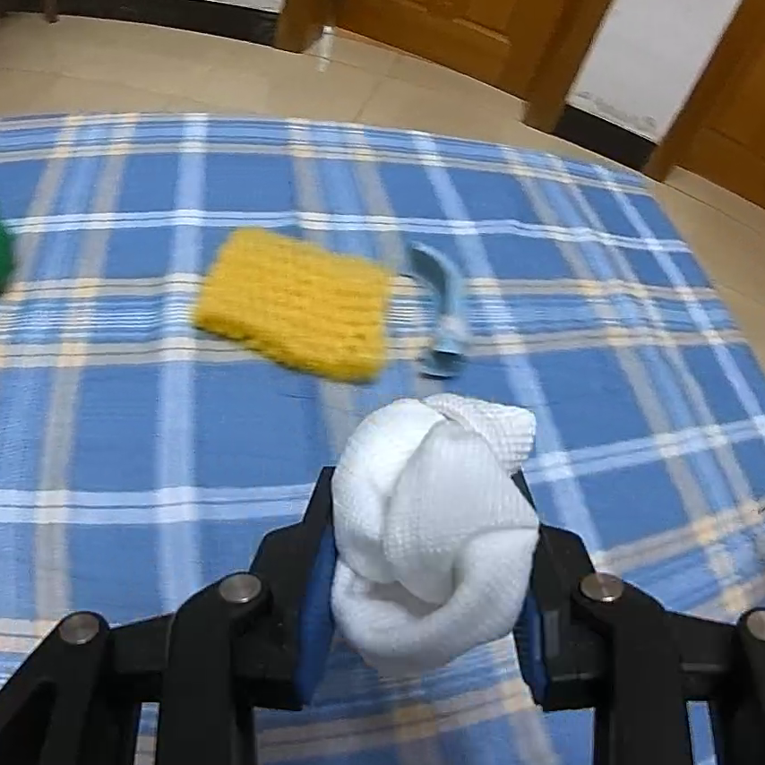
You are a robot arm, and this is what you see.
Which sits closer to the frame's right border: the yellow sponge or the scrunched white paper towel ball?
Answer: the scrunched white paper towel ball
After a left-right flip of the image, is the scrunched white paper towel ball to the left or right of the yellow sponge?
Answer: left
If a scanner read this picture from top to bottom, which of the scrunched white paper towel ball or the yellow sponge would get scanned first?
Answer: the yellow sponge
Suppose scene points in front of the lens get negative z values. Which object's z is the minimum of the two, the scrunched white paper towel ball or the yellow sponge?
Answer: the yellow sponge
Using a camera frame where z increases straight out from the lens, is the z value of the scrunched white paper towel ball smaller than that of the yellow sponge?
Answer: yes
